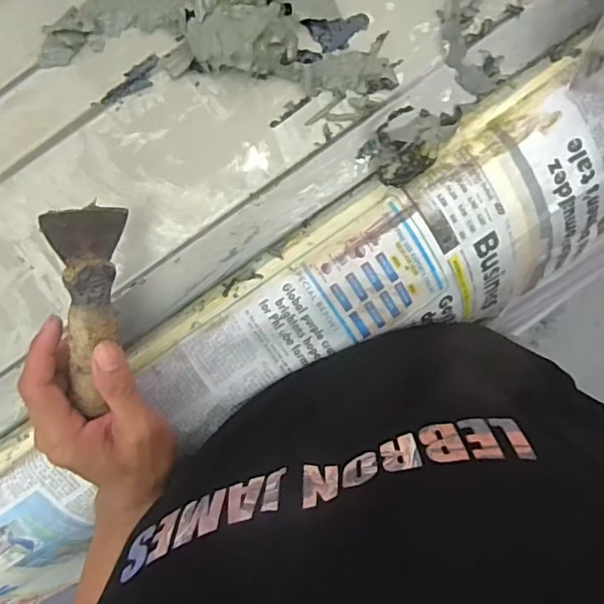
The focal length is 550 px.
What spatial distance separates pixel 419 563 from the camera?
1.410 feet

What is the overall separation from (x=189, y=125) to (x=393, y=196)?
0.155 meters

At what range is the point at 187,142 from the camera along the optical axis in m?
0.391

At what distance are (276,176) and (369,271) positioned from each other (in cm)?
9.6

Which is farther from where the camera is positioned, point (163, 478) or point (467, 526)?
point (467, 526)

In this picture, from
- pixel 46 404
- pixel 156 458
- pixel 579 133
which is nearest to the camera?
pixel 46 404

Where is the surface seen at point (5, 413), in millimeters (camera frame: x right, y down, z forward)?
(-227, 85, 422)

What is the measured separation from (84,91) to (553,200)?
1.139 feet

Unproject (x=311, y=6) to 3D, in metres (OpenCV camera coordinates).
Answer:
(0.007, -0.194, 0.362)

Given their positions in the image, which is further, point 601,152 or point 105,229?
point 601,152

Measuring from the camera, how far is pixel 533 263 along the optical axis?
0.481m

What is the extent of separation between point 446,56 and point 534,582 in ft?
1.280

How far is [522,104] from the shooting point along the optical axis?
403 mm

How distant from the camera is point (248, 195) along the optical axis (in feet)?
1.309

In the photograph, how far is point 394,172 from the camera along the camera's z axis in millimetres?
409

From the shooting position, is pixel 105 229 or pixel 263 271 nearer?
pixel 105 229

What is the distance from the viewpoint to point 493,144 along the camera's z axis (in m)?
0.401

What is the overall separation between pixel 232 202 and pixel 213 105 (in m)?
0.068

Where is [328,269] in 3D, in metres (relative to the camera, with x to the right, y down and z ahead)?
(0.020, -0.024, 0.408)

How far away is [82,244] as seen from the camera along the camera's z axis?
32.9 cm

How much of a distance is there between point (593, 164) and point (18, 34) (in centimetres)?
41.4

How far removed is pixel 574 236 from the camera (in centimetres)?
47.5

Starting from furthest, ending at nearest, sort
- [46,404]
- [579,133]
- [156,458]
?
[579,133] > [156,458] > [46,404]
